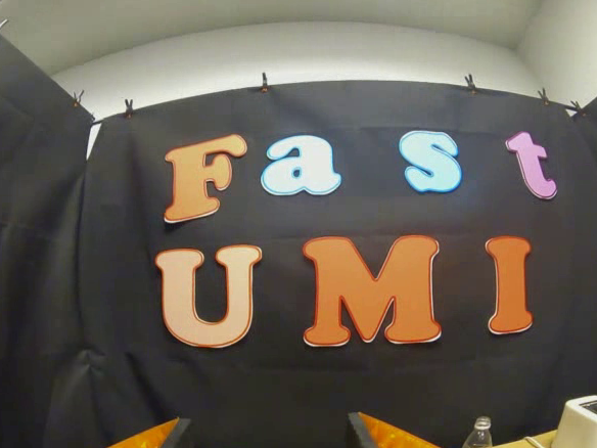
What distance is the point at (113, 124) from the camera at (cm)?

106.2

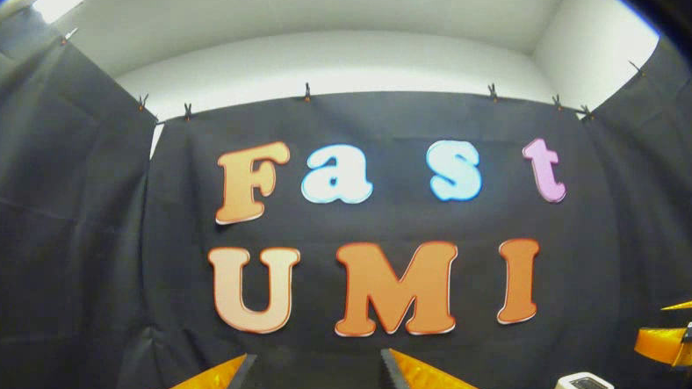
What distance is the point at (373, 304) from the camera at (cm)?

74.7

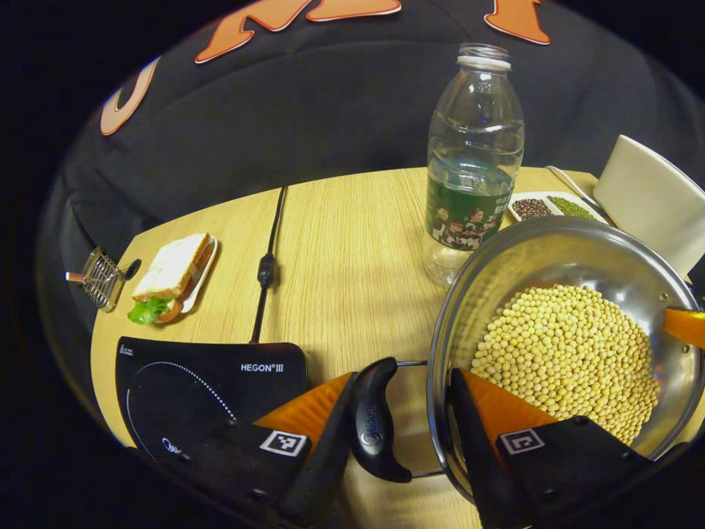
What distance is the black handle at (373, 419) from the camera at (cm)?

9.5

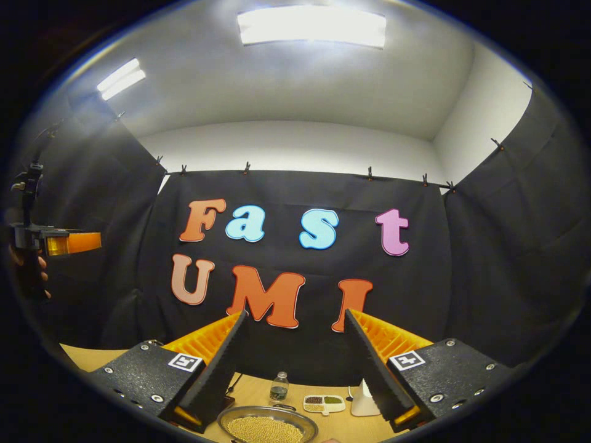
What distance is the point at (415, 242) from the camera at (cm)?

82.8

